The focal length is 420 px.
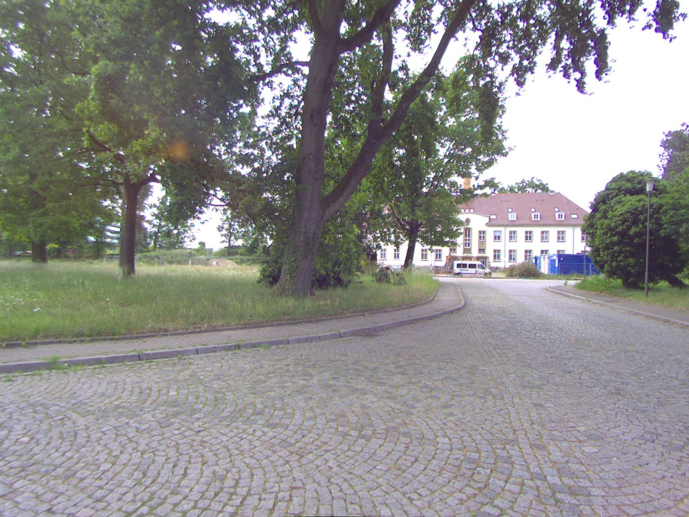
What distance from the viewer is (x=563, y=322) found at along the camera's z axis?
38.1 ft

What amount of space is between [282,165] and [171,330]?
6448mm

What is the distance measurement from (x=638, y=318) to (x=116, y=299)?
612 inches

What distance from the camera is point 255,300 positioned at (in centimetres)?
1139

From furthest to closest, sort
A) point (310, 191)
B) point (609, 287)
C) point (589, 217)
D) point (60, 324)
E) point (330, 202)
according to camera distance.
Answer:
point (589, 217)
point (609, 287)
point (330, 202)
point (310, 191)
point (60, 324)

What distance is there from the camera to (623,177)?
2541cm

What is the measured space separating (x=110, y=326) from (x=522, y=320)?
1024 cm

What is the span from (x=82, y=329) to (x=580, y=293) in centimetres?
2389

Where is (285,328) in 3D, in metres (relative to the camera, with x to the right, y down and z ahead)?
(-1.35, 1.53, 9.53)

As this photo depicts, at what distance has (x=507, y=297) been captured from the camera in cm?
2061

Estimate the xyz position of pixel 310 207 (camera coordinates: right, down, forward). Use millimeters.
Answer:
(-1183, -1643, 14323)

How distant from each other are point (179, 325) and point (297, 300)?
13.5ft

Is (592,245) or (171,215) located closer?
(171,215)

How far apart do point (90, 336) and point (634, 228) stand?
25.0 m

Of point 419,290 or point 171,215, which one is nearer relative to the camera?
point 171,215

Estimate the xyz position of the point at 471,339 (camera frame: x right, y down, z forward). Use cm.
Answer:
(265, 163, 899)

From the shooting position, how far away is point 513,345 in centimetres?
831

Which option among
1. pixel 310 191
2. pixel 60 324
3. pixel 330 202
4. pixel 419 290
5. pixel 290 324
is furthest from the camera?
pixel 419 290

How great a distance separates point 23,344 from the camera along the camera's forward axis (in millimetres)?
7220

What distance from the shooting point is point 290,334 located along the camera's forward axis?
907cm

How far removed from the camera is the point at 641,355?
742 centimetres

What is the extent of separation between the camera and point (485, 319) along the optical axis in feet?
40.2

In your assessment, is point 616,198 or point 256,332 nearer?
point 256,332
